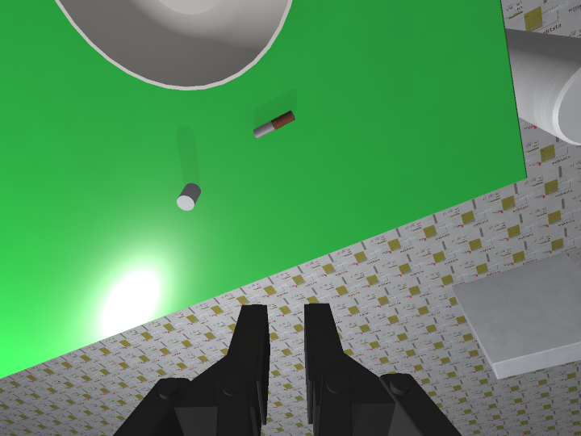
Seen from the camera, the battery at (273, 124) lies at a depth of 13.1 inches.
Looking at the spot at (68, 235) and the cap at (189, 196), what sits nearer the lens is the cap at (189, 196).
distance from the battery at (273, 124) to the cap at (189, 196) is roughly 4.7 inches
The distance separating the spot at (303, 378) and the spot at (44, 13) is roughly 90.9 inches.
